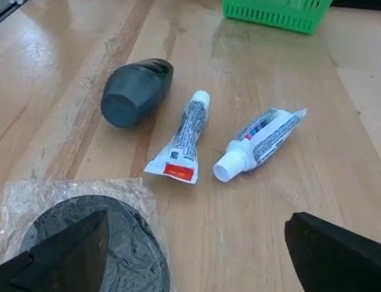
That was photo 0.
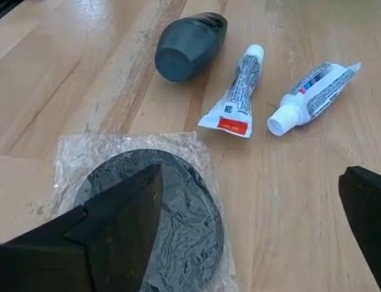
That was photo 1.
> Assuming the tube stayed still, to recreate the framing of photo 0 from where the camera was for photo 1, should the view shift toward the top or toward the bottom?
toward the top
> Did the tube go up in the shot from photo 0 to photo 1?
yes
